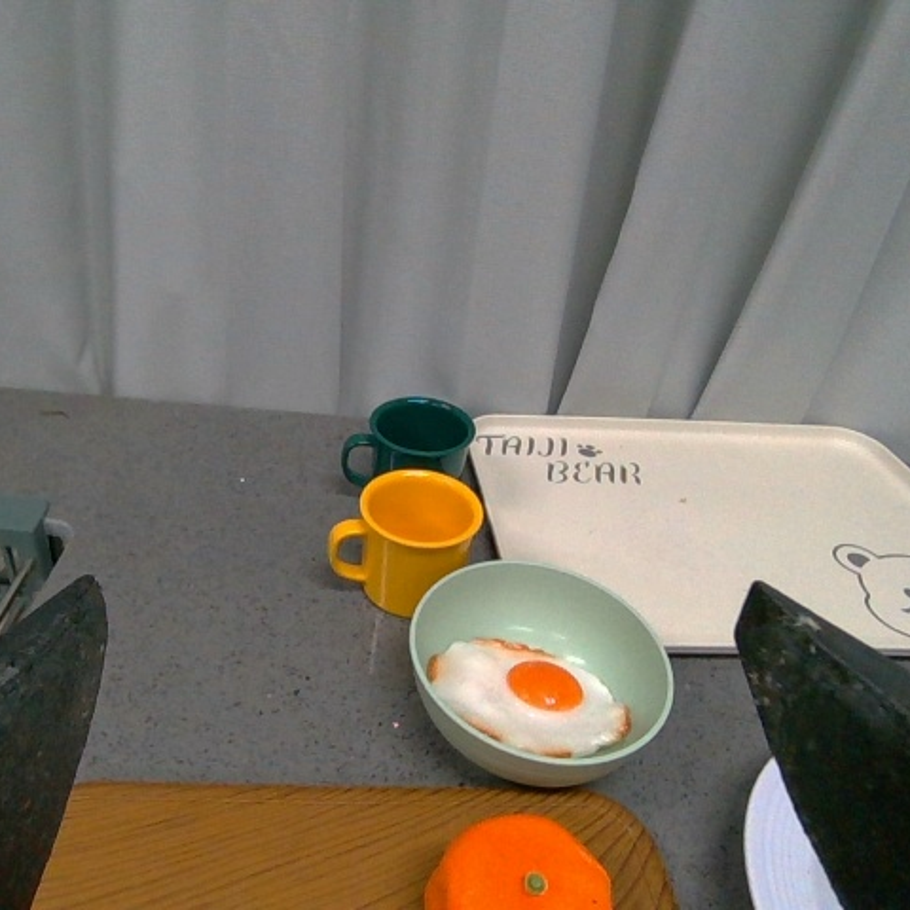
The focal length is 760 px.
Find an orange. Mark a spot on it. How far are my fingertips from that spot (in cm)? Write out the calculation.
Where the fingertips would meet: pixel (422, 603), depth ≈ 10.2 cm
Orange: pixel (518, 869), depth ≈ 28.0 cm
Ahead = object depth − fingertip depth = 28.0 − 10.2 = 17.8 cm
Right of the fingertips ≈ 5.4 cm
Down from the fingertips ≈ 13.2 cm
Straight-line distance = √(ahead² + right² + down²) = √(17.8² + 5.4² + 13.2²) = 22.8 cm
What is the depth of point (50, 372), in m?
0.699
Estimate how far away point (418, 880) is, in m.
0.329
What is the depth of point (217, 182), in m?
0.585
